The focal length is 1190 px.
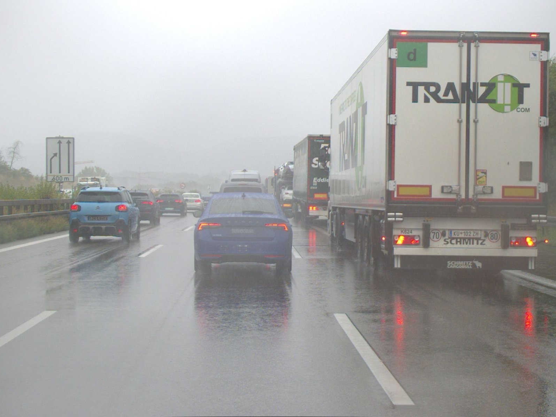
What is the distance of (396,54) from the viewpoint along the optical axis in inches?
742

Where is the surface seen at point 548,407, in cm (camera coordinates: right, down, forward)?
(429, 313, 1893)

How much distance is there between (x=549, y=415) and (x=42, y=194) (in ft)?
108

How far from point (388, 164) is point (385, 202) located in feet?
1.99

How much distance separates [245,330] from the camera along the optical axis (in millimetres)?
20278

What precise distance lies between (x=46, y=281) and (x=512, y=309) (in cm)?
2046

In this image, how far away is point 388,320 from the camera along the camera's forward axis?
18.8 m

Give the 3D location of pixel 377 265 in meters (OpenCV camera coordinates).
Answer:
(1.59, 0.90, 19.01)

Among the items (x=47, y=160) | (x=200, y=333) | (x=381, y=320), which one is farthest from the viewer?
(x=47, y=160)

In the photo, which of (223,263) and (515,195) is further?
(223,263)

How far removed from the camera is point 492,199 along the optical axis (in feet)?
62.1

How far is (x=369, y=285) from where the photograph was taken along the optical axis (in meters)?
18.9

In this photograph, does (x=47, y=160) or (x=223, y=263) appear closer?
(x=223, y=263)

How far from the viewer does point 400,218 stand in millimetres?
18896

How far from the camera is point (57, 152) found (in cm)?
5265

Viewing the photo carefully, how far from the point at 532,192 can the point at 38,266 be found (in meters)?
37.0

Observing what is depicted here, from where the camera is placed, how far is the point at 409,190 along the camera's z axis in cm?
1892

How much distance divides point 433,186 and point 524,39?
2720 mm

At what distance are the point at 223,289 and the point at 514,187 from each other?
5.19 m

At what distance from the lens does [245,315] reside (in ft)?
66.5

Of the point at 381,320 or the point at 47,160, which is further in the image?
the point at 47,160

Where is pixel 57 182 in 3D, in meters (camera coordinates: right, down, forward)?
(-9.82, -1.13, 52.92)

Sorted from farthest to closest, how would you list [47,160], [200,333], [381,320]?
[47,160]
[200,333]
[381,320]
